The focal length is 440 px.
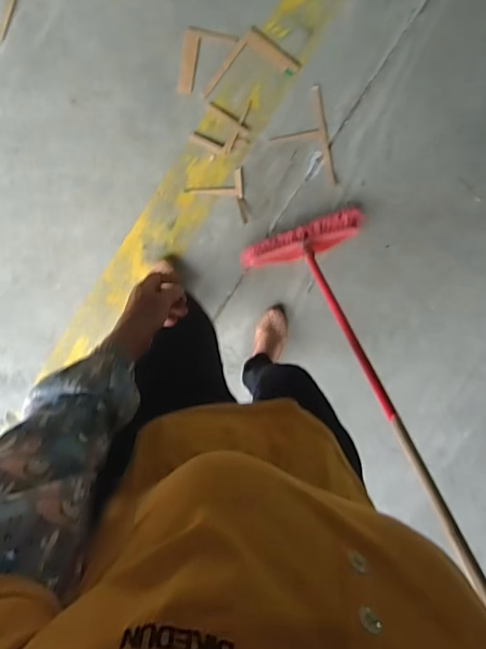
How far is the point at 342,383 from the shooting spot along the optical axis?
52.58 inches

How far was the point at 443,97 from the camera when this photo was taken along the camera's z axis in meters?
1.079

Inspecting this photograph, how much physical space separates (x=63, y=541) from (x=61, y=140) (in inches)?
43.35

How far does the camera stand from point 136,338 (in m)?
0.531

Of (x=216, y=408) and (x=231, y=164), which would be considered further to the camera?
(x=231, y=164)

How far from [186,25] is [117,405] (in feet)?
3.435

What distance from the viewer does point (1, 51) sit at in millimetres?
1085

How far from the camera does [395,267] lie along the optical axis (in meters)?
1.230

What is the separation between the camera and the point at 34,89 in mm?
1106

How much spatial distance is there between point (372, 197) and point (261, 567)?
1.104 m

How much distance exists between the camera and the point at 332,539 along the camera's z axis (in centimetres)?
27.8

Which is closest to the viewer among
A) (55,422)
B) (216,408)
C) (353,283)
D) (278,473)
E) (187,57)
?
(278,473)

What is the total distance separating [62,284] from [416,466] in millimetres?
987

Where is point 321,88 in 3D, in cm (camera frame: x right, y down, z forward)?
(21.0, -63.4, 110.0)

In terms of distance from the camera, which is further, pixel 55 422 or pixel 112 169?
pixel 112 169

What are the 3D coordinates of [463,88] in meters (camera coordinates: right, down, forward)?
(0.579, -0.619, 1.062)

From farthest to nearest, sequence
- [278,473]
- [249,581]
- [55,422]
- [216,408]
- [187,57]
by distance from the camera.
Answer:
[187,57] > [216,408] > [55,422] > [278,473] > [249,581]

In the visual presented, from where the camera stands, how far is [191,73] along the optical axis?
1098mm

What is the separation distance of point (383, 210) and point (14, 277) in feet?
3.401

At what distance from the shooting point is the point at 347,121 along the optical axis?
1130 mm

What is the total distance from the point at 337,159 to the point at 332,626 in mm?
1123

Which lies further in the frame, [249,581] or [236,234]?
[236,234]

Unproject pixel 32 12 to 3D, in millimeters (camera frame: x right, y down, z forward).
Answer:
(-541, -804, 1058)
